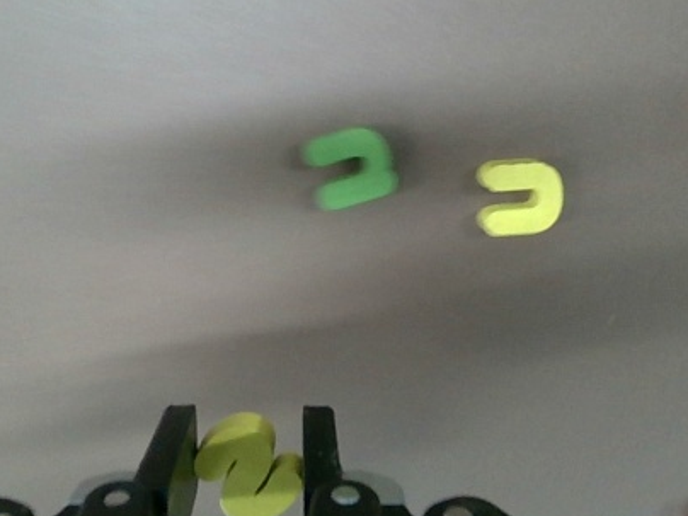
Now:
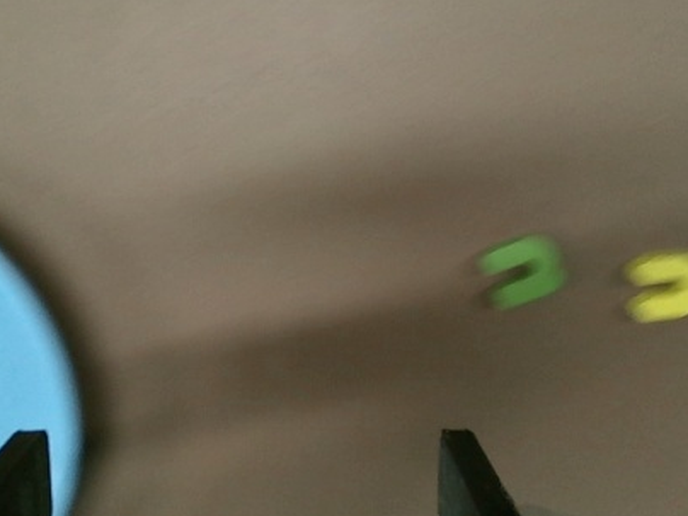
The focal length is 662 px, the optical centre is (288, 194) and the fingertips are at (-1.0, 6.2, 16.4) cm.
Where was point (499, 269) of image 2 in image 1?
[327, 160]
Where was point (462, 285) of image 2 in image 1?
[280, 178]
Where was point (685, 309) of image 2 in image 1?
[540, 224]
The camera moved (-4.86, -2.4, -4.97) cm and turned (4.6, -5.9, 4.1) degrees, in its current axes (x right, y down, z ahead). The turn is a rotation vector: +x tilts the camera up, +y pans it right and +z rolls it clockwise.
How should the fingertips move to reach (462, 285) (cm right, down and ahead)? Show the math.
Match in image 1: (280, 178)
Lens distortion: small
Corrected for the turn = (280, 178) rotated by (-4.6, 5.9, -4.1) degrees = (349, 229)
Parallax in x = 349 − 462 = -113 px
Pixels from centre = 349 − 288 = 61 px
Depth = (focal length × move right − pixels from centre × move ahead) / parallax = (662 × (-4.86) − 61 × (-4.97)) / (-113) = (-3217.32 − (-303.17)) / (-113) = -2914.15 / (-113) = 25.8 cm
Right of the camera = (x − centre x) × depth / focal length = (462 − 288) × 25.8 / 662 = 6.8 cm
Down from the camera = (y − centre y) × depth / focal length = (285 − 194) × 25.8 / 662 = 3.5 cm
From the fingertips = (right, down, depth) − fingertips = (6.8, 3.5, 25.8) − (-1.0, 6.2, 16.4) = (7.8, -2.7, 9.4) cm
Would the fingertips close on that exact spot? no
